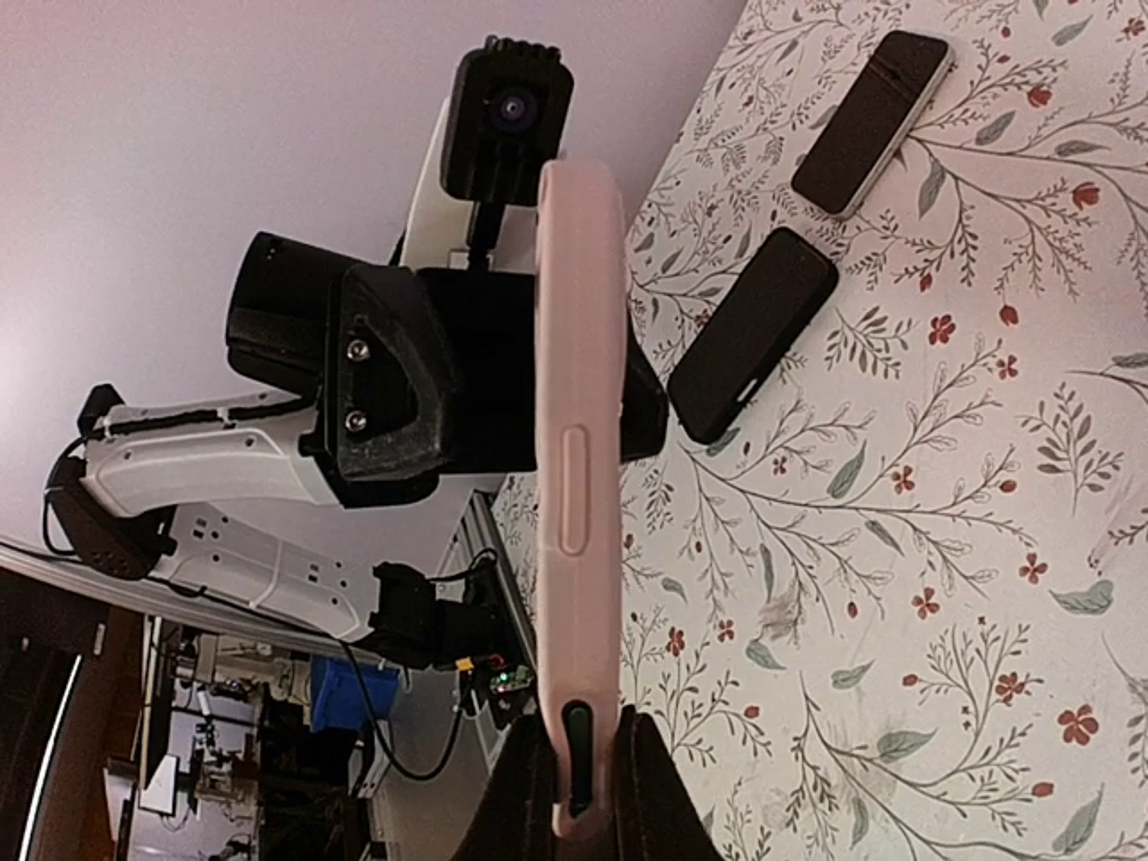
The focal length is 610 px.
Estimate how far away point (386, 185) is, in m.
0.572
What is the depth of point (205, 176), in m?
0.502
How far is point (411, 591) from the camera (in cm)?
53.7
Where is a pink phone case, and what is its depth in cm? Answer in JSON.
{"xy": [580, 339], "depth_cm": 8.2}
